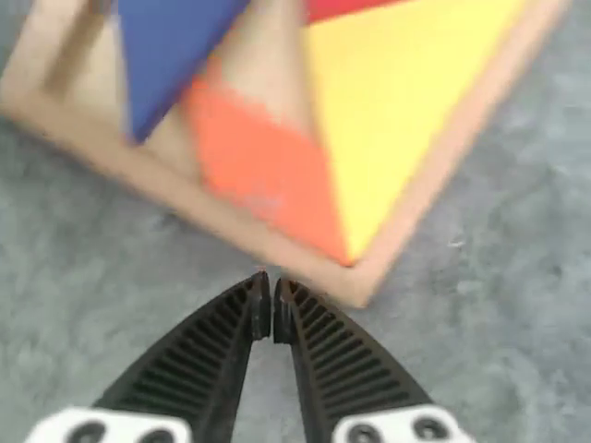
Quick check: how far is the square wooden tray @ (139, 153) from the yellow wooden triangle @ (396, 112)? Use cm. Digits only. 7.5
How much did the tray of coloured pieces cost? The photo can't tell us what the tray of coloured pieces cost.
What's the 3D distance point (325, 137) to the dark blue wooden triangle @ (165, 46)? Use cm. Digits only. 4.8
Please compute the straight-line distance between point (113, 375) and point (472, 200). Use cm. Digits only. 13.0
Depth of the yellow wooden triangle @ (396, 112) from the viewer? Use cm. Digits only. 12.2
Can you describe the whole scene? A wooden tray holding flat, brightly coloured pieces in blue, orange, yellow and red sits on a mottled grey surface. Two black gripper fingers with white parts at their base reach in from the bottom of the view. The picture is somewhat blurry.
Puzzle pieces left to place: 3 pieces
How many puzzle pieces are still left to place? 3 pieces
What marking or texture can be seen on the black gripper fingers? The black fingers have a row of ridges or slots running along them.
